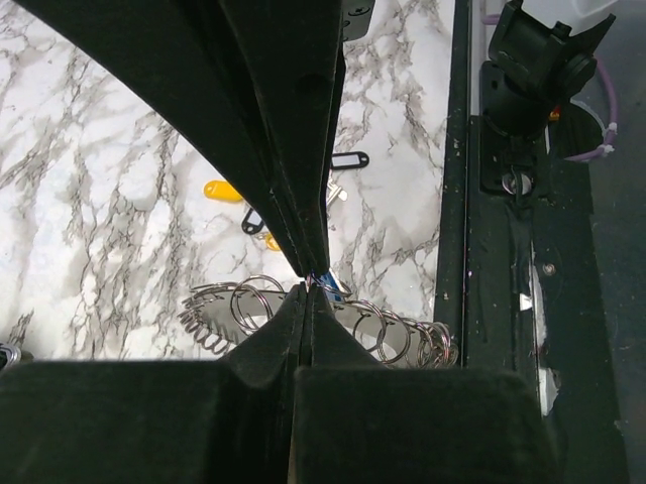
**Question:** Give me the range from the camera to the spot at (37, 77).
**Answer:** 52.3 centimeters

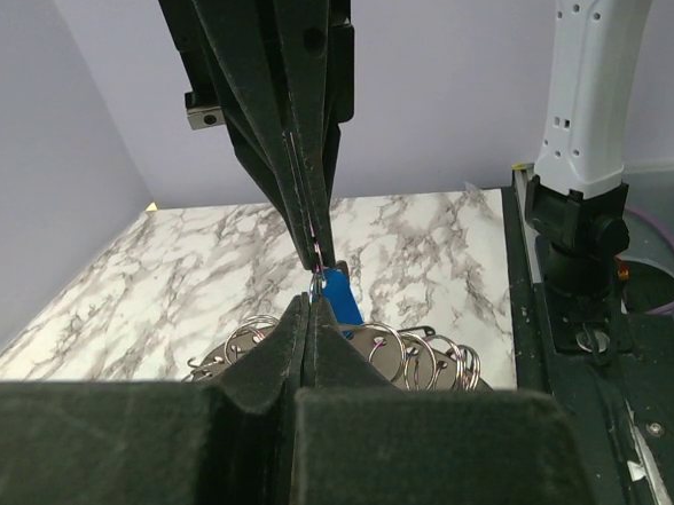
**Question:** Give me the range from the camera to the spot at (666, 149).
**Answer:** 67.9 centimeters

